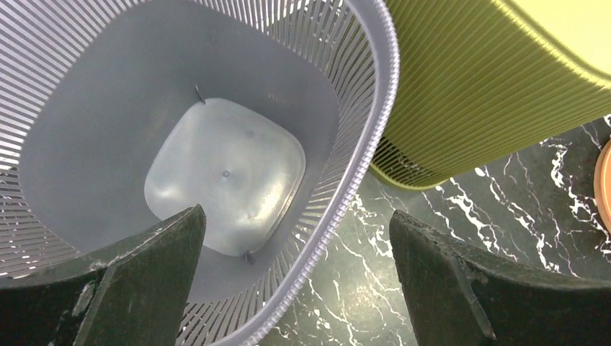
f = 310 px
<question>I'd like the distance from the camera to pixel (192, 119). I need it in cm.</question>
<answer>45.3</answer>
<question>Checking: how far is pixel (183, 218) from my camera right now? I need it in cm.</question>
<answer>12.7</answer>
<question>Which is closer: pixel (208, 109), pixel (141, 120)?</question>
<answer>pixel (141, 120)</answer>
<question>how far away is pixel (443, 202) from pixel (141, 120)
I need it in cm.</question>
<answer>42.0</answer>
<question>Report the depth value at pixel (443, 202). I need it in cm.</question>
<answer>45.6</answer>
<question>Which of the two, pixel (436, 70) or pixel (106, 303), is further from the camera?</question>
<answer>pixel (436, 70)</answer>
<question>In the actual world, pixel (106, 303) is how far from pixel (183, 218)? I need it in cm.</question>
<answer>5.4</answer>
